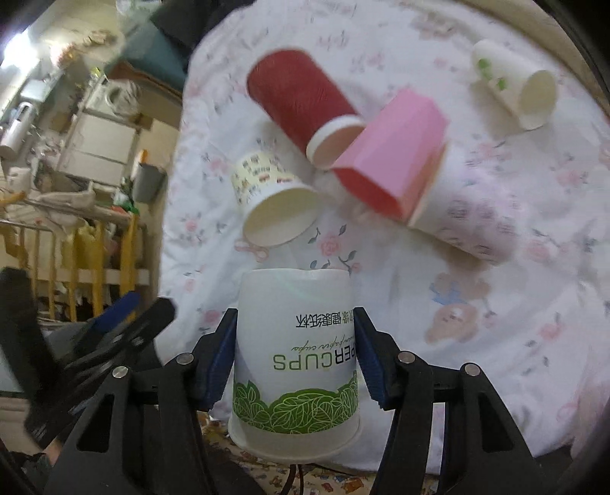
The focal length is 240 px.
**If the photo is trimmed a little at a time from the bottom, which of the small cup at (278, 206) or the paper cup at (295, 379) gets cut off first?
A) the small cup
B) the paper cup**
B)

**If the lens is focused on the small cup at (278, 206), should I tell the photographer to turn the focus farther or nearer to sharpen the paper cup at (295, 379)?
A) nearer
B) farther**
A)

**Would a line sliding down from the top of the photo reach the paper cup at (295, 379) before the small cup at (278, 206)?
A) yes
B) no**
B)

